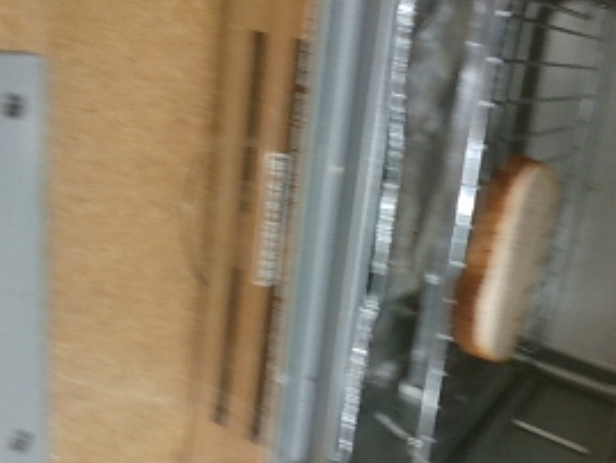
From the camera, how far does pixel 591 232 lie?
497mm

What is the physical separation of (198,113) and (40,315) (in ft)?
0.502

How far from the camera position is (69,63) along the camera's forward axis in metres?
0.278

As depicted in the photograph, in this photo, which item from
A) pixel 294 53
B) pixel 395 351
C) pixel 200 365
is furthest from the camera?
pixel 395 351

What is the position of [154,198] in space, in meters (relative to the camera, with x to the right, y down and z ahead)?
(-0.073, -0.016, 0.334)

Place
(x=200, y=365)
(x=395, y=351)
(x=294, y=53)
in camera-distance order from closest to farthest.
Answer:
(x=294, y=53), (x=200, y=365), (x=395, y=351)

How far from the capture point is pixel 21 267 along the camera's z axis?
208 millimetres

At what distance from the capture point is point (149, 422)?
0.374 m

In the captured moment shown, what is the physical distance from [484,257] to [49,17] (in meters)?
0.204

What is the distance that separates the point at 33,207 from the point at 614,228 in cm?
40.8

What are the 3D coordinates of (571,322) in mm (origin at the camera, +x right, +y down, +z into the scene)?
(195, 67, 515)

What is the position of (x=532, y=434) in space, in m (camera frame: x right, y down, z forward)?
(0.138, 0.124, 0.429)

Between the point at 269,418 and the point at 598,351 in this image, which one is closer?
the point at 269,418

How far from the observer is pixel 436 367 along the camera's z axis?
1.093 feet

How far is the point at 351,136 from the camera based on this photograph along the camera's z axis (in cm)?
32.5

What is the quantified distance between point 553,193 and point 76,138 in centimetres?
24.5

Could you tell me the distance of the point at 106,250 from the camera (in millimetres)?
319

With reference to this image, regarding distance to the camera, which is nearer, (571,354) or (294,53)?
(294,53)

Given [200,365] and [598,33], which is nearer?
[200,365]

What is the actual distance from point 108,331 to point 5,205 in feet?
0.475

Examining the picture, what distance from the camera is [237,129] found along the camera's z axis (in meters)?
0.351

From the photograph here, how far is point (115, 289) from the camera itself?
12.95 inches

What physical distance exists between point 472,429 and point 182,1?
29.2 cm
